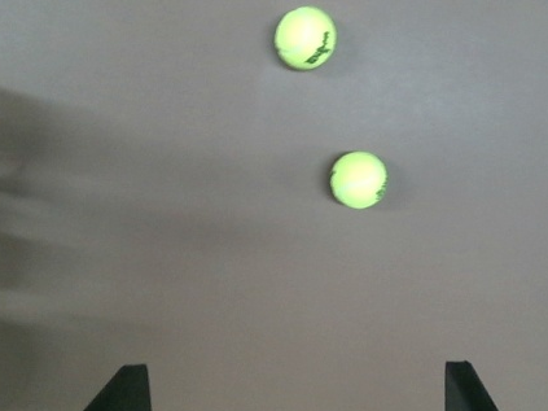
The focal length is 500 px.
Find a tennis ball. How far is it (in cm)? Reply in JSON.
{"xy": [306, 31], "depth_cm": 55.0}
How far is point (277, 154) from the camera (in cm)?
63.1
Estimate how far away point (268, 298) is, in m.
0.659
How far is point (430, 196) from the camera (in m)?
0.653
